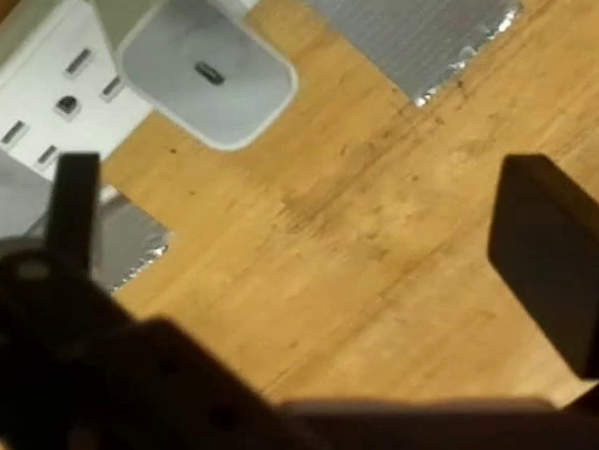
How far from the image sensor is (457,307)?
0.392 m

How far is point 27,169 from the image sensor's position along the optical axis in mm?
249

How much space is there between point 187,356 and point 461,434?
29 mm

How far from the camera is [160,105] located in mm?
184

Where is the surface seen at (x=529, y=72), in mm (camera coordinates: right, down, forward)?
(79, -54, 324)

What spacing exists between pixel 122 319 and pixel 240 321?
254mm

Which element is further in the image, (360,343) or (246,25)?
(360,343)

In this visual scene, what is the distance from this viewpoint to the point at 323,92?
0.299 meters

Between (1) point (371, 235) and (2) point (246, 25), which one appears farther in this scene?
(1) point (371, 235)

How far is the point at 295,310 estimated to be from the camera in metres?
0.362

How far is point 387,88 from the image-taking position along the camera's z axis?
1.007ft

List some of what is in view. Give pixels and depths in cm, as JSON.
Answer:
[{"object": "power strip", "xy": [23, 94], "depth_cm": 23.2}, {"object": "charger", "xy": [209, 72], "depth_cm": 18.5}]

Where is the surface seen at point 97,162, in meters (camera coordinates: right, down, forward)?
(-0.035, -0.011, 0.152)

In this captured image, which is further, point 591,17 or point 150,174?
point 591,17

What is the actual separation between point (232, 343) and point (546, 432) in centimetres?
27.0

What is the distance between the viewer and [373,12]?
28.4 centimetres

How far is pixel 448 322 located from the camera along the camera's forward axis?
39.7 centimetres

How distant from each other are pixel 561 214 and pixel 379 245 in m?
0.205
